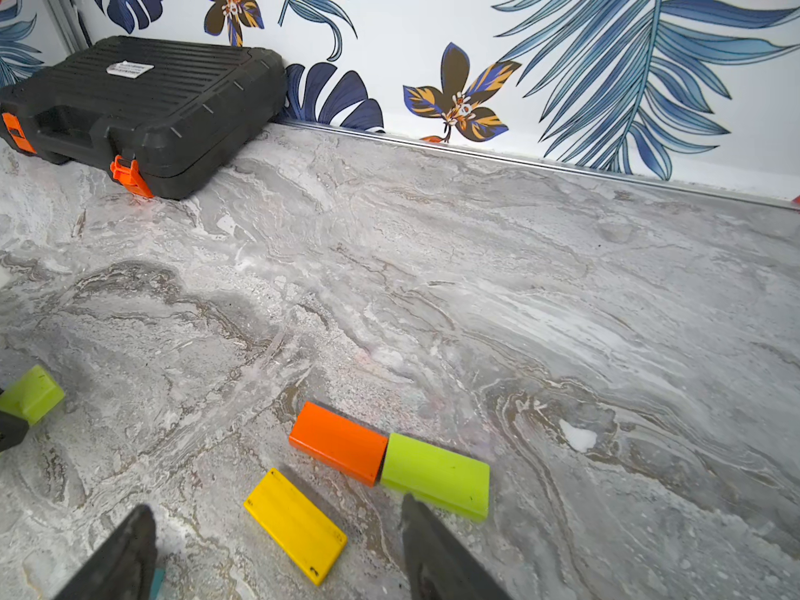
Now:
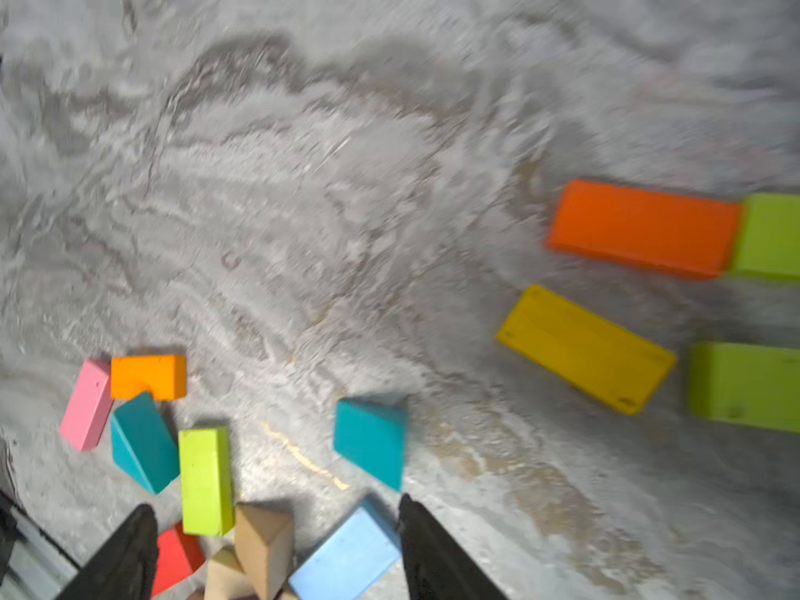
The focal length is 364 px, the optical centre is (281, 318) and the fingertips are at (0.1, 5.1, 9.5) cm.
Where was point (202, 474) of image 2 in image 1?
out of view
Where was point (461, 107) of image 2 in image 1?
[263, 343]
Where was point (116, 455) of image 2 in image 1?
out of view
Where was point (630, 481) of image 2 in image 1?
out of view
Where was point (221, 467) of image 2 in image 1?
out of view
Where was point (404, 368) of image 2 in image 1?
[174, 527]
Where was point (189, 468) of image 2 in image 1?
out of view
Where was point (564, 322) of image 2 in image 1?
[286, 498]
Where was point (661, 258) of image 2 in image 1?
[346, 462]
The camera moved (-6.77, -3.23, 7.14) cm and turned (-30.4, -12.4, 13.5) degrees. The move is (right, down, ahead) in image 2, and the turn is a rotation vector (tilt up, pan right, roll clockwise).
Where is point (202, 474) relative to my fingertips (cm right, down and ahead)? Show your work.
Match in image 1: out of view, so can't triangulate
Depth ≈ 23.2 cm
Right of the camera ≈ -5.0 cm
Down from the camera ≈ 9.3 cm
Offset = (right, down, depth) − fingertips = (-5.0, 9.3, 23.2) − (0.1, 5.1, 9.5) = (-5.1, 4.2, 13.7) cm
Is that point where the fingertips would close? no
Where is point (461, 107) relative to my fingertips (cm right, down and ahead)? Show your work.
Match in image 1: (263, 343)
Lens distortion: small
Without the rotation = (263, 343) rotated by (30.4, 12.4, -13.5) degrees = (328, 131)
Shift in x = 328 − 461 = -133 px
Pixels from centre = 328 − 281 = 47 px
Depth = (focal length × move right − pixels from centre × move ahead) ÷ shift = (364 × (-6.77) − 47 × 7.14) ÷ (-133) = (-2464.28 − 335.58) ÷ (-133) = -2799.86 ÷ (-133) = 21.1 cm
Right of the camera ≈ 10.5 cm
Down from the camera ≈ -11.4 cm
Offset = (right, down, depth) − fingertips = (10.5, -11.4, 21.1) − (0.1, 5.1, 9.5) = (10.4, -16.5, 11.6) cm
Is that point where the fingertips would close? no
